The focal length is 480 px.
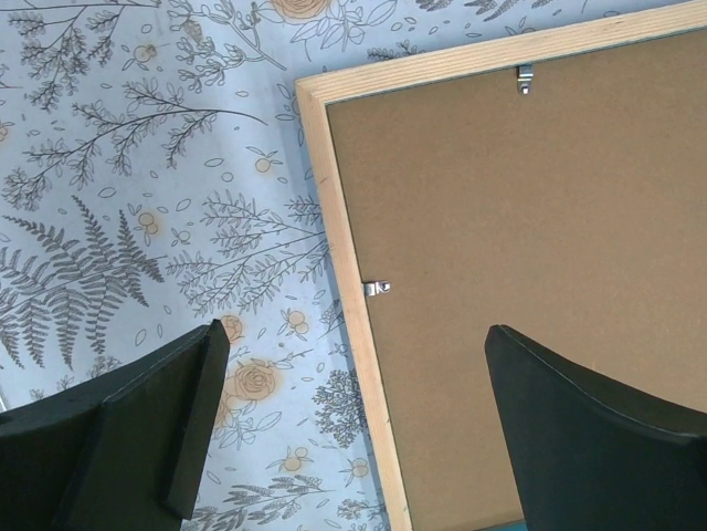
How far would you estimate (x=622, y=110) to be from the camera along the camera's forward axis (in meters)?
0.279

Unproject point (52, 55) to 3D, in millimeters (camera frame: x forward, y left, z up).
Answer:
(269, 169, 118)

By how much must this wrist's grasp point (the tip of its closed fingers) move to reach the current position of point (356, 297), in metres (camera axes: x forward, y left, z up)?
(0.147, -0.001, 0.001)

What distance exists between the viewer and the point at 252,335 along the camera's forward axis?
1.012 feet

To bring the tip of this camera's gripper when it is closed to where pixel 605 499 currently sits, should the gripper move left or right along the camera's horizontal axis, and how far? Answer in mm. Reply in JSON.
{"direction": "right", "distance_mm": 40}

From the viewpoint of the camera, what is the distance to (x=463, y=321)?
0.306 m

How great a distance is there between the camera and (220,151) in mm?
284

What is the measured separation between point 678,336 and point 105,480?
0.347m

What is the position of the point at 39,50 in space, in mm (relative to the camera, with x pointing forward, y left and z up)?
(268, 176, 120)

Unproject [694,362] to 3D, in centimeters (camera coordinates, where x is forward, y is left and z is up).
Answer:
(31.5, -23.2, -6.6)

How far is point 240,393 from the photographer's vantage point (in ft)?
1.039

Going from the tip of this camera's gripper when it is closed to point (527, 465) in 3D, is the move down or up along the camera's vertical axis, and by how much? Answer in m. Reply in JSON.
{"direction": "down", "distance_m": 0.027}

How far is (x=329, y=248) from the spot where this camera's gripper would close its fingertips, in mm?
146

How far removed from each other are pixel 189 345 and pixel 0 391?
0.273m

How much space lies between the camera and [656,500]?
6.2 centimetres

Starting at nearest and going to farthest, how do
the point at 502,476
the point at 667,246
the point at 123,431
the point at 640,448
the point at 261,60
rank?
the point at 640,448 < the point at 123,431 < the point at 261,60 < the point at 667,246 < the point at 502,476

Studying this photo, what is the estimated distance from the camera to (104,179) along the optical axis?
284 millimetres

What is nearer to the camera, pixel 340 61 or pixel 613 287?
pixel 340 61

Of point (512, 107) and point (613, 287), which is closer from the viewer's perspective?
point (512, 107)

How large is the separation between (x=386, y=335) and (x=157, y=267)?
150 millimetres

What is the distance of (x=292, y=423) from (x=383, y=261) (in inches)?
5.02

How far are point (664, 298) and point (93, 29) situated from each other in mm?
383

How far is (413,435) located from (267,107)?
0.232 meters

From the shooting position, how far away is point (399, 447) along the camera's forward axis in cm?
32.6

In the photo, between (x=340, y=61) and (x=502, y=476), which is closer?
(x=340, y=61)

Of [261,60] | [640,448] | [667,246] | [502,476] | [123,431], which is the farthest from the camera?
[502,476]

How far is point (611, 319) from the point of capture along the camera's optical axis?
30.6 cm
